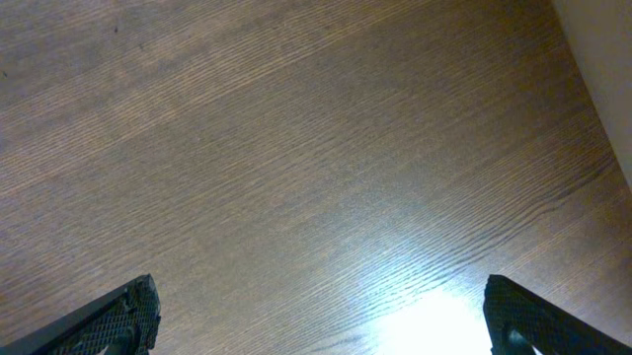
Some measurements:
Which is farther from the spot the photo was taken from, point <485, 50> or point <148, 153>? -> point <485, 50>
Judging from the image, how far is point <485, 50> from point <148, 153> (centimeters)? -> 36.3 centimetres
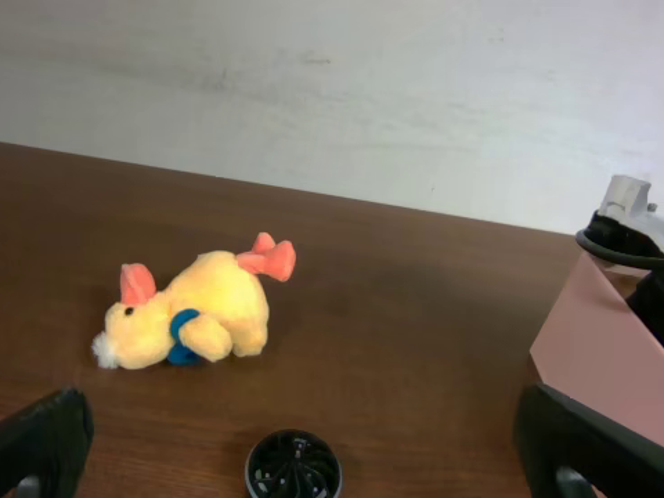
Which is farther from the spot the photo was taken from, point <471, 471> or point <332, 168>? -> point <332, 168>
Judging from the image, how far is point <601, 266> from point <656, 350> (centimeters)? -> 7.8 centimetres
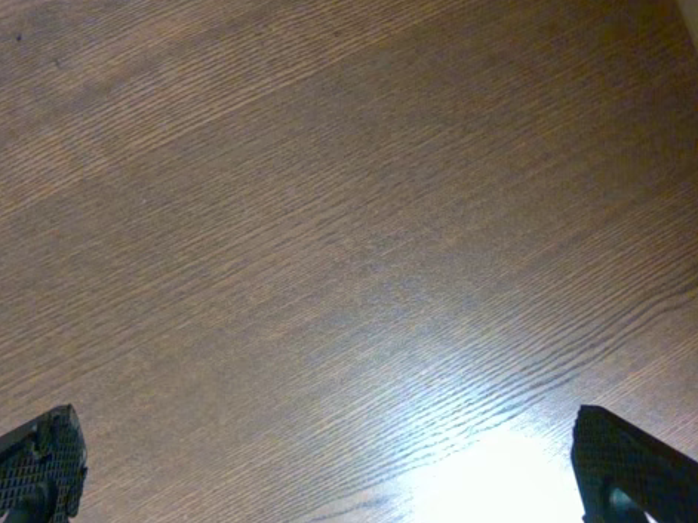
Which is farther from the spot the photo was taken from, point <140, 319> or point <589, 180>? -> point <589, 180>
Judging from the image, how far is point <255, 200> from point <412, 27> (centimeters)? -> 16.1 centimetres
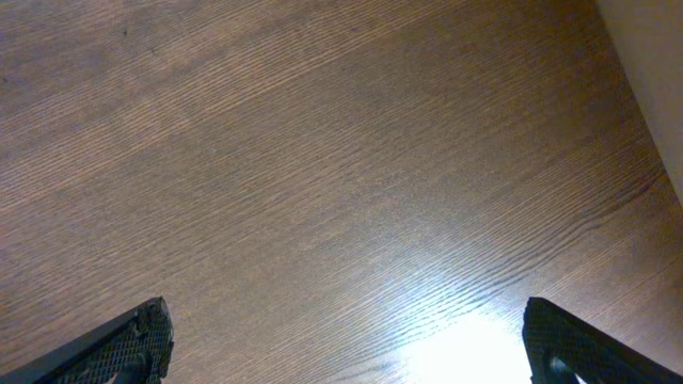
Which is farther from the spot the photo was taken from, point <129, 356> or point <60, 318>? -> point <60, 318>
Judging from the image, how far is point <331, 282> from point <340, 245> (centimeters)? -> 3.4 centimetres
